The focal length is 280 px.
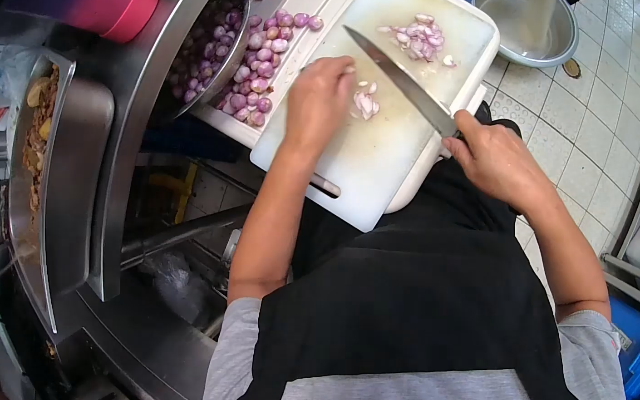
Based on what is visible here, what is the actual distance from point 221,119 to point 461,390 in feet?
1.546

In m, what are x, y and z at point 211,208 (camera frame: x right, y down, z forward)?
(-0.509, 0.032, 1.231)

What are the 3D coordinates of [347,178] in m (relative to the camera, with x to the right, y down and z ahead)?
(0.037, -0.029, 0.375)

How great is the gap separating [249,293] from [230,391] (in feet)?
0.479

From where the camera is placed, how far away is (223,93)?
0.416 metres

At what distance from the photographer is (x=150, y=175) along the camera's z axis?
1.088 metres

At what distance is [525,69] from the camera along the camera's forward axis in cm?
79.6

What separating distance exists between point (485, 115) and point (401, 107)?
72.3 cm

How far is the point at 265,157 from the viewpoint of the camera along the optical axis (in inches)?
15.59

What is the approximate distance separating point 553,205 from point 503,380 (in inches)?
6.98

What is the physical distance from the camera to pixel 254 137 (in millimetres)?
409

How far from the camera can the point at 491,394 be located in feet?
0.413

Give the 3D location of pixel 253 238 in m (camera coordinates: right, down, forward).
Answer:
(-0.081, 0.045, 0.330)

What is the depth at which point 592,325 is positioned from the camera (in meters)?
0.150

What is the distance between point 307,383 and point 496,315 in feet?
0.480

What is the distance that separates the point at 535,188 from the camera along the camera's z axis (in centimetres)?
20.6

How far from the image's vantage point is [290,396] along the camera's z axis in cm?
16.5

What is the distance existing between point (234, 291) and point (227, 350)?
10.2cm
